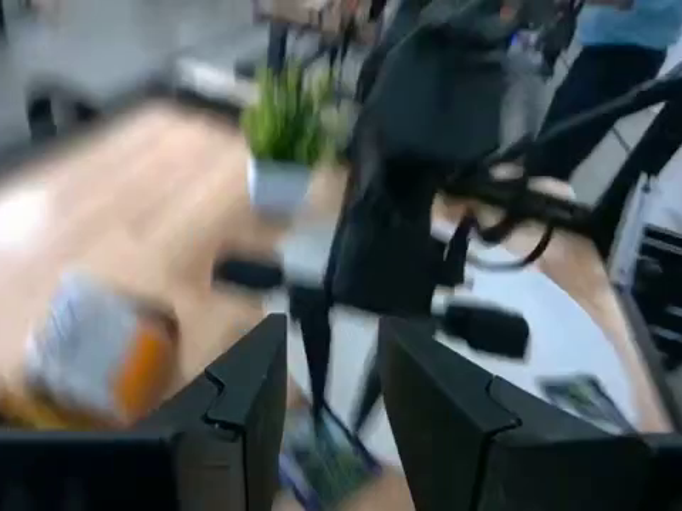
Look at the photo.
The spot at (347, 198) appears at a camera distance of 28.7 cm.
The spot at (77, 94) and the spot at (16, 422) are 52.2 cm apart.
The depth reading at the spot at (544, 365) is 47.1 cm.
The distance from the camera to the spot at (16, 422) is 24.6 cm.
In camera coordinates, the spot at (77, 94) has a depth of 61.2 cm.
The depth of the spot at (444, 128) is 21.2 cm.
